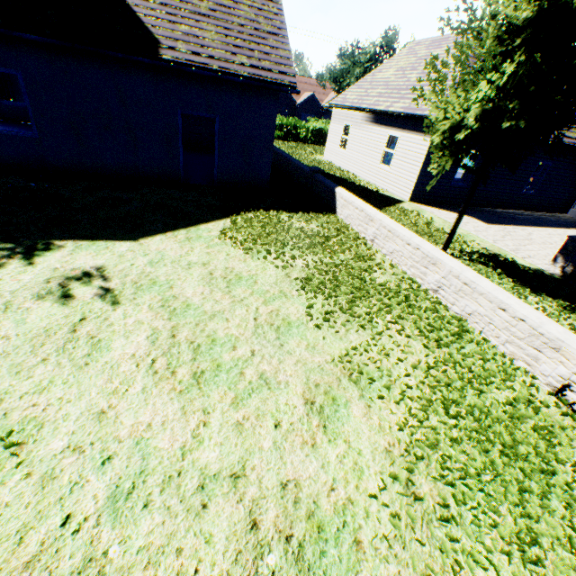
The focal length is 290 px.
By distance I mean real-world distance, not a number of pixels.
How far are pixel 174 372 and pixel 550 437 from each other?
4.63 meters

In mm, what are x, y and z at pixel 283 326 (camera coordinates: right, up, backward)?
(-78, -600, -4516)

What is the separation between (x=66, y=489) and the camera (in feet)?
7.72

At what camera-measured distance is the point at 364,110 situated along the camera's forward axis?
15.8m

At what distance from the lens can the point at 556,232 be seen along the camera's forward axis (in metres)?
13.0

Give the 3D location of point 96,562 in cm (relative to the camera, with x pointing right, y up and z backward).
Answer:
(-135, -194, -203)

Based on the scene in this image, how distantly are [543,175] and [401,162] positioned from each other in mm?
8148

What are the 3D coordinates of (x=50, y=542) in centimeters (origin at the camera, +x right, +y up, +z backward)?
(-171, -184, -208)

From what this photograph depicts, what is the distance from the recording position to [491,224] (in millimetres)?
12375

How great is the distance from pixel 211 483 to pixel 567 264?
10.7 meters

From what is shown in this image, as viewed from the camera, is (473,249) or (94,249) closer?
(94,249)

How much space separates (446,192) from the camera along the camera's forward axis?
14.0 m

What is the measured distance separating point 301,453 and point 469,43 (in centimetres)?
803

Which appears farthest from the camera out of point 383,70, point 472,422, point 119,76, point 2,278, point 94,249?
point 383,70

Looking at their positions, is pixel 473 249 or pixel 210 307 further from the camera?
pixel 473 249

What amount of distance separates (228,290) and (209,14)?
9764 millimetres

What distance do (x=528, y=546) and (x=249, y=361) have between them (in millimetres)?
3176

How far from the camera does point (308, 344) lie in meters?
4.26

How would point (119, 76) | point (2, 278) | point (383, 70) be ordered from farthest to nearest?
point (383, 70) → point (119, 76) → point (2, 278)

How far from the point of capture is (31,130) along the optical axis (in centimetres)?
1369

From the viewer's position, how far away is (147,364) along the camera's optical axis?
3.50 metres

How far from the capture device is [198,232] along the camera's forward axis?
6.96m

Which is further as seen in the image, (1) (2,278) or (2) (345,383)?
(1) (2,278)
